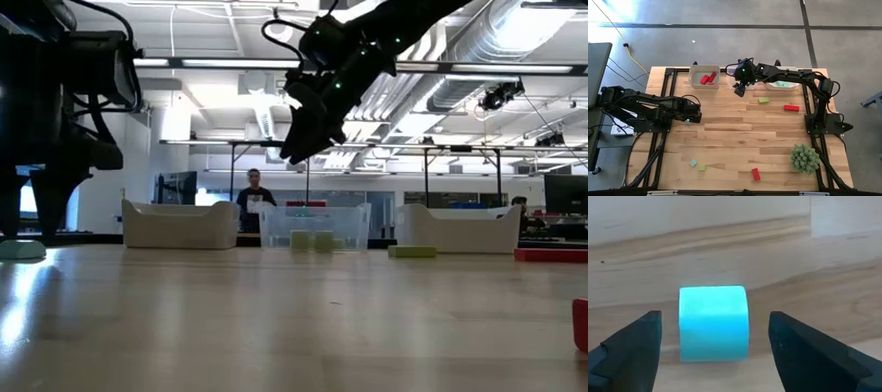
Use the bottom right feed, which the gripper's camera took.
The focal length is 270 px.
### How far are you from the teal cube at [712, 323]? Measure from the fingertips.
0.3 cm

